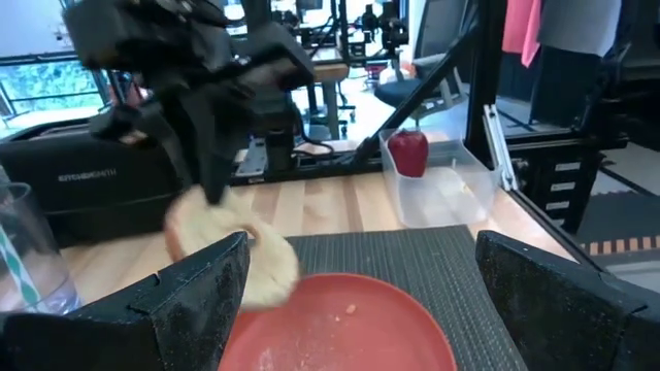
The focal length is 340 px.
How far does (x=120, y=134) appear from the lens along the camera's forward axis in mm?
263

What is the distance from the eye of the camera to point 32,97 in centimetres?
409.1

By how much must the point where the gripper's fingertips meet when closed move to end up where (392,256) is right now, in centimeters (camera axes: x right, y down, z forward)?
(6.3, 6.4, 30.4)

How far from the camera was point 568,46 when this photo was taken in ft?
8.402

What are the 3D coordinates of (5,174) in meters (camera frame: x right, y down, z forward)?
(-0.428, -0.019, 0.433)

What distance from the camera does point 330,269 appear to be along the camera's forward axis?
1.312ft

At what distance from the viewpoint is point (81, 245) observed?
49.1 centimetres

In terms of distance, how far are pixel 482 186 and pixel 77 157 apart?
529 mm

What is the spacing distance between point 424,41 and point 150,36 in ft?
8.455

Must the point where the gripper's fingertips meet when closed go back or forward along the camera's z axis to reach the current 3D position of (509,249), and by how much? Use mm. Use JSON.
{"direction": "back", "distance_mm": 21}

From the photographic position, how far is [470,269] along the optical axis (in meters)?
0.381

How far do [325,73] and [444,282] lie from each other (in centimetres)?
157.5

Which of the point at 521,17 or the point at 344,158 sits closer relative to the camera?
the point at 344,158

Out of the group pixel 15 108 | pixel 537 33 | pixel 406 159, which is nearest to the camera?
pixel 406 159

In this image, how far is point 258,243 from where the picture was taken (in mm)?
227

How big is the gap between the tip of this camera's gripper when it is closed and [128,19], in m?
0.198

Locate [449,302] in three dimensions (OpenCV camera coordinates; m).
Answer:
(0.119, 0.116, 0.341)

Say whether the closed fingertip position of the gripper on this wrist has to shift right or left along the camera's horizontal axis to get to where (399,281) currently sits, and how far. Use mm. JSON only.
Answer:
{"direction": "right", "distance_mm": 64}

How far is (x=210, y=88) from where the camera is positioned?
233 millimetres

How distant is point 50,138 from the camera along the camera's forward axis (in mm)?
430

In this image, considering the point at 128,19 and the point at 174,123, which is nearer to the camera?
the point at 128,19

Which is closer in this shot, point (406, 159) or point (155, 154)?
point (155, 154)

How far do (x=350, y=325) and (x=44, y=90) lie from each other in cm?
536.2

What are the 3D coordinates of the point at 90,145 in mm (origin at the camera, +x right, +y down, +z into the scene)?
(-317, -56, 431)

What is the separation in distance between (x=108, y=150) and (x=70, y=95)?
488.8cm

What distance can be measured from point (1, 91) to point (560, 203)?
564.6cm

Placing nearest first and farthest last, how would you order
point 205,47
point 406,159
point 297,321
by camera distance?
point 205,47 < point 297,321 < point 406,159
